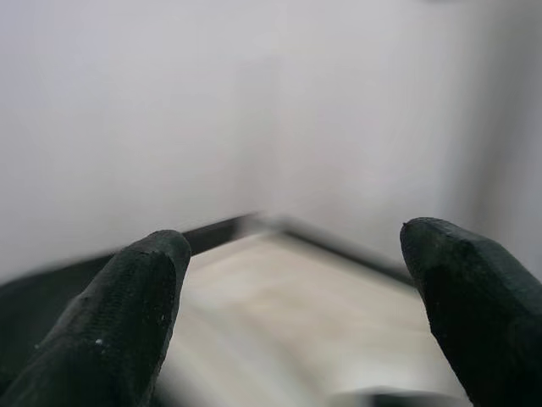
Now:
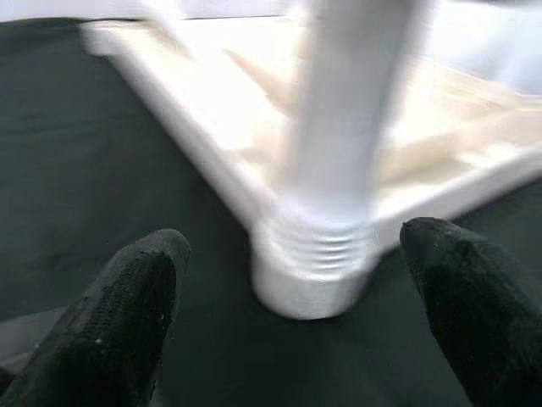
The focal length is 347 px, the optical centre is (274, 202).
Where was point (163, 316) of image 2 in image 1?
on the gripper
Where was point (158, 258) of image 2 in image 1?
on the gripper
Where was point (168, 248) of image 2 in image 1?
on the gripper
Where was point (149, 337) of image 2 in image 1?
on the gripper
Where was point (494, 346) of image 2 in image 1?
on the gripper
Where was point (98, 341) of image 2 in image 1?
on the gripper
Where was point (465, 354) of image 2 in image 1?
on the gripper
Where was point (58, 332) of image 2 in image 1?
on the gripper
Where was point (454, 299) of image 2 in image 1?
on the gripper
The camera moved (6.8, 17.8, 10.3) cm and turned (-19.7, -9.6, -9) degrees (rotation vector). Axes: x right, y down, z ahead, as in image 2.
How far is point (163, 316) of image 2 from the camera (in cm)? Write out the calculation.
In image 1: it moves with the camera, so can't triangulate
Estimated depth ≈ 7.6 cm
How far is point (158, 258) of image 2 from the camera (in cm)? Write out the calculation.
In image 1: it moves with the camera, so can't triangulate
Estimated depth ≈ 7.7 cm
